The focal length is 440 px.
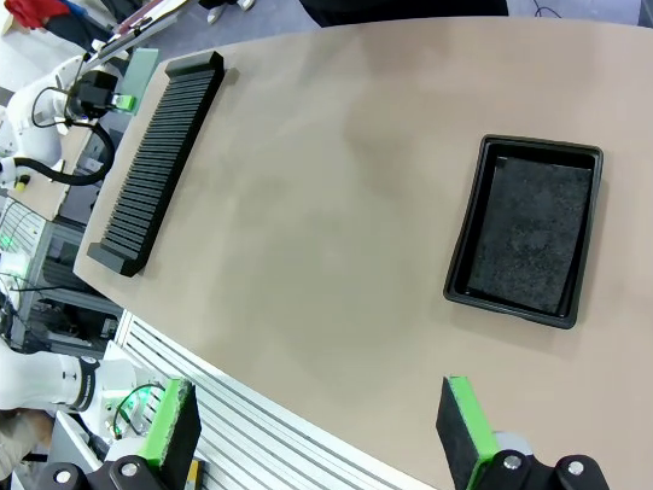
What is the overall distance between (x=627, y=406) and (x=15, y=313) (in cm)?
204.5

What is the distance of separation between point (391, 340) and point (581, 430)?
0.762 feet

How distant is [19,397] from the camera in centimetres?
65.9

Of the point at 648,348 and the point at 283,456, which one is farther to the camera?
the point at 283,456

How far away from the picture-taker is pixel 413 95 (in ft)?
1.849

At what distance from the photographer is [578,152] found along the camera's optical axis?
392 mm

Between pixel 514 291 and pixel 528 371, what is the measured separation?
0.082 m

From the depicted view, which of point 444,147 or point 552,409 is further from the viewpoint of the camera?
point 444,147

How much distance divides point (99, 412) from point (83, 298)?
3.966 feet

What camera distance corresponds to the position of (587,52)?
43.7 cm

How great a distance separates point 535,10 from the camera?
58.36 inches

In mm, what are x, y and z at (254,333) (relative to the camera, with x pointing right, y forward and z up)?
(-101, 594, -124)

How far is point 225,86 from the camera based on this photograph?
820mm

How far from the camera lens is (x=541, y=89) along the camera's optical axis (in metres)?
0.463

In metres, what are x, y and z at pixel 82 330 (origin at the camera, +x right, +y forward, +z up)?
(-1.435, 2.253, -0.493)

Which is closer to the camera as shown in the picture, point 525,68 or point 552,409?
point 552,409

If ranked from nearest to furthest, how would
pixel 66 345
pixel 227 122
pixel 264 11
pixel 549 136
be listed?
pixel 549 136 → pixel 227 122 → pixel 66 345 → pixel 264 11

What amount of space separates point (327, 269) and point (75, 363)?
64.7 cm

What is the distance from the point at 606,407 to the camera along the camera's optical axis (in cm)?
33.5

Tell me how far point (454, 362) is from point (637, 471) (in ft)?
0.760

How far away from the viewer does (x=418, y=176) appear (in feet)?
1.724

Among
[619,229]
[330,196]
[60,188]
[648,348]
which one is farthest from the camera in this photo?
[60,188]

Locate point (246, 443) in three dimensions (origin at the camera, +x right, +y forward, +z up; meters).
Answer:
(-0.144, 0.733, -0.364)
